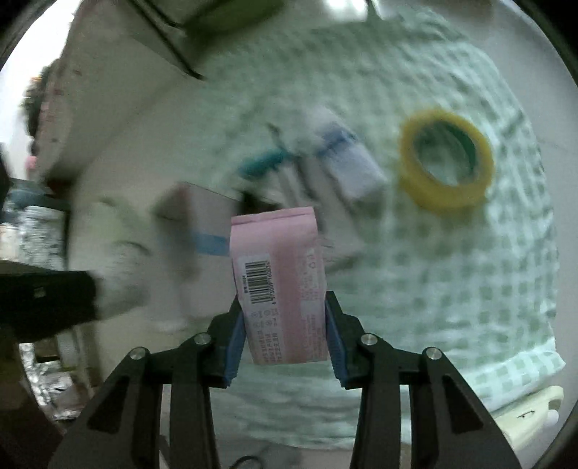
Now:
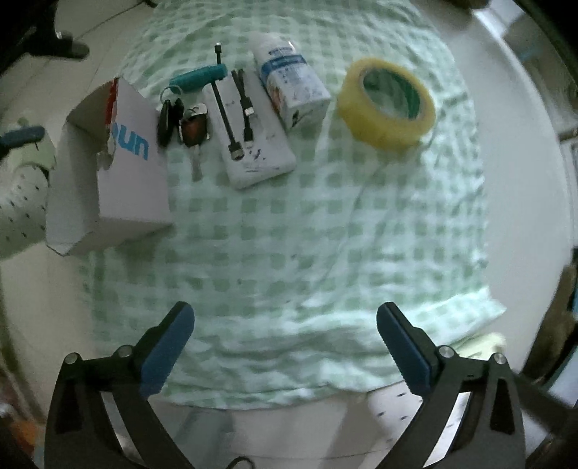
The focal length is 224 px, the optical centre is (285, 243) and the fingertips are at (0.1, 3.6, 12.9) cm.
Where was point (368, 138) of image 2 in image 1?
[432, 207]
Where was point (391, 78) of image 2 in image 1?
[444, 130]
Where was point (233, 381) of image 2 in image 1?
[305, 426]
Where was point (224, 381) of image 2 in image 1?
[298, 426]
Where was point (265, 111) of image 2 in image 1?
[329, 198]
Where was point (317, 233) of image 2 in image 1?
[387, 311]
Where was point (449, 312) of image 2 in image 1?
[509, 372]
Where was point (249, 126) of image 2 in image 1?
[318, 218]
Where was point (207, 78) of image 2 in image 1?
[268, 163]
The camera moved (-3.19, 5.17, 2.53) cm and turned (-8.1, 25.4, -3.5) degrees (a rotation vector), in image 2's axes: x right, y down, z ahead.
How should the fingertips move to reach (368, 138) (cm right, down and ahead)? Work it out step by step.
In image 1: (432, 207)
Lens distortion: too large to triangulate
Depth by eye ≈ 20.4 cm
Right of the camera ≈ 8.8 cm
Down from the camera ≈ -11.0 cm
From the fingertips = (right, down, depth) - fingertips = (8.8, -11.0, 20.4) - (0.1, 3.6, 12.9) = (8.7, -14.6, 7.5) cm
Between the fingers? no
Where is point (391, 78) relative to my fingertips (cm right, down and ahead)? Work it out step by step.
In image 1: (444, 130)
Lens distortion: too large to triangulate
Depth by eye ≈ 18.6 cm
Right of the camera ≈ 12.4 cm
Down from the camera ≈ -19.3 cm
From the fingertips = (right, down, depth) - fingertips = (12.4, -19.3, 18.6) - (0.1, 3.6, 12.9) = (12.3, -22.9, 5.7) cm
Between the fingers? no
